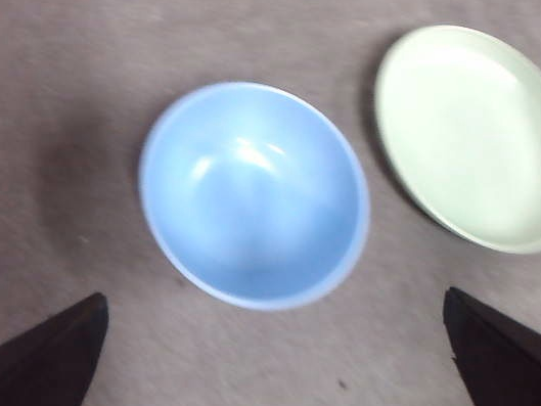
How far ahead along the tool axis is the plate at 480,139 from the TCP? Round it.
About 29 cm, forward only.
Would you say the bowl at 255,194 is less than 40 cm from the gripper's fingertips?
Yes
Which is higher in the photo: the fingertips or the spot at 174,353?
In the photo, the fingertips appear higher than the spot at 174,353.
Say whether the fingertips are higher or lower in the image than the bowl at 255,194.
In the image, the fingertips appear lower than the bowl at 255,194.
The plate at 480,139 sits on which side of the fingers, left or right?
Going by the photo, right.
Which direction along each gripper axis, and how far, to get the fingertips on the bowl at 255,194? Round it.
Move the gripper 2 cm left, 4 cm down and 19 cm forward.
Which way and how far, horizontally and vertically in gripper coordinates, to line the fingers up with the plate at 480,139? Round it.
Shift 17 cm right and 3 cm down.
